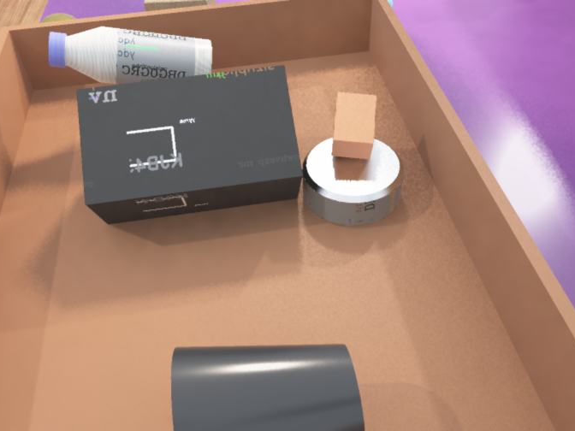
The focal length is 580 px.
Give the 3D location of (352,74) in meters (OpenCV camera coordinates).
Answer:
(0.072, -0.156, 0.646)

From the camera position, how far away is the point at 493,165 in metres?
0.537

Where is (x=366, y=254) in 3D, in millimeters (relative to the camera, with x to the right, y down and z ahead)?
(63, 31, 464)

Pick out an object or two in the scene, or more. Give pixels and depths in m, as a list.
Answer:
- can (352,185): 0.470 m
- bottle (130,55): 0.523 m
- block (353,126): 0.476 m
- box (188,144): 0.452 m

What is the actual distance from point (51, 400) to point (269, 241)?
0.196 meters

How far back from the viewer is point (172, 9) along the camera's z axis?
24.27 inches

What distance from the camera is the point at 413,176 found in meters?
0.526

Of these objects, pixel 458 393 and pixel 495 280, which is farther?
pixel 495 280

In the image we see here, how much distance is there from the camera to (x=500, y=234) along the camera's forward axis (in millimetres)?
398

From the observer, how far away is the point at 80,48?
517mm

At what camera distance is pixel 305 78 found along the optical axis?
64.5 cm

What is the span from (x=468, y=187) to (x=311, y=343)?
0.167 m

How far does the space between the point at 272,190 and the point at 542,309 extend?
220 millimetres

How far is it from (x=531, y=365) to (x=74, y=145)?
1.478 ft

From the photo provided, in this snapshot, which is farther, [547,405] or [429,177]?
[429,177]

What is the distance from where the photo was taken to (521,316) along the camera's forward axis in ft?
1.258

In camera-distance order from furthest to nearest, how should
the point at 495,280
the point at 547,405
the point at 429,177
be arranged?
the point at 429,177, the point at 495,280, the point at 547,405

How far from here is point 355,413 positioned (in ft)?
0.997
